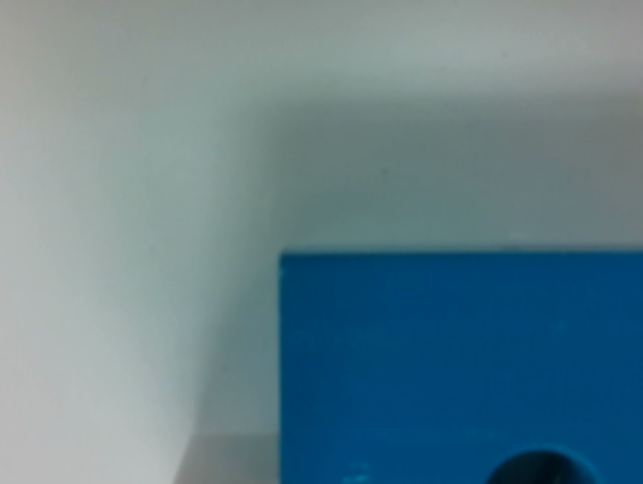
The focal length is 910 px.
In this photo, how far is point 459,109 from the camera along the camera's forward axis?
149 mm

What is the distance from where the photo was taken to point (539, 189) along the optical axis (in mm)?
150

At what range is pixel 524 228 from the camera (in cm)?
15.1

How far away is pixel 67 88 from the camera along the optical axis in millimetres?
147

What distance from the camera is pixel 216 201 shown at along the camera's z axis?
5.87 inches

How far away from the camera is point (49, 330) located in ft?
0.49

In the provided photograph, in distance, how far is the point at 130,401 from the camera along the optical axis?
150 mm

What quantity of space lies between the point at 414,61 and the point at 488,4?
1.5 cm

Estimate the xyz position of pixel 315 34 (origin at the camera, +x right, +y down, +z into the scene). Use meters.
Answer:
(-0.001, -0.034, 0.148)

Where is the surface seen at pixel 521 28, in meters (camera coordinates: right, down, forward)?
(0.032, -0.035, 0.149)

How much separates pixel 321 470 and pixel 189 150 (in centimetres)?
5.7

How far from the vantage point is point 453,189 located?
0.492 feet

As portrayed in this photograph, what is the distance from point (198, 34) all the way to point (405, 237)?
0.05 meters

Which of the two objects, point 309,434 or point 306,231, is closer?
point 309,434

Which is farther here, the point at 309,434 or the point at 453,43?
the point at 453,43

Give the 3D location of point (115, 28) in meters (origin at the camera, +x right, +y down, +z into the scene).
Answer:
(-0.033, -0.035, 0.147)

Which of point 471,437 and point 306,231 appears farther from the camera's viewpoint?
point 306,231

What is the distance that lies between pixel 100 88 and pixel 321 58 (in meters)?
0.04

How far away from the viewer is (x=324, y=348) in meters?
0.12

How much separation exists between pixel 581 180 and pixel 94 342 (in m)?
0.08
